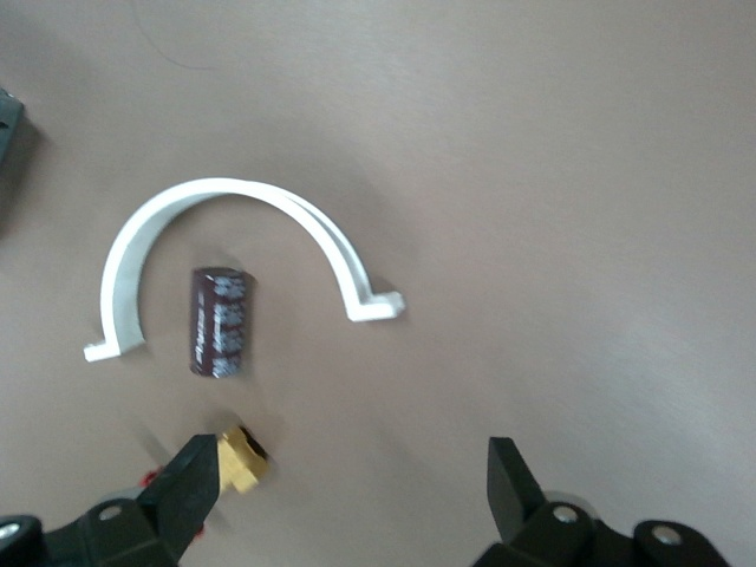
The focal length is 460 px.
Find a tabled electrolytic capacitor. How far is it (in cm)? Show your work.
Location: (220, 320)
Edges: (216, 377), (219, 267)
Apparent size = √((219 - 216)² + (377 - 267)²) = 110 px
Physical size ≈ 6.4 cm
Depth = focal length · physical size / apparent size = 460 · 6.4 / 110 = 26.8 cm
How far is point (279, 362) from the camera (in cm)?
28.8
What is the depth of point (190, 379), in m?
0.30
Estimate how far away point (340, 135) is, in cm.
25.5
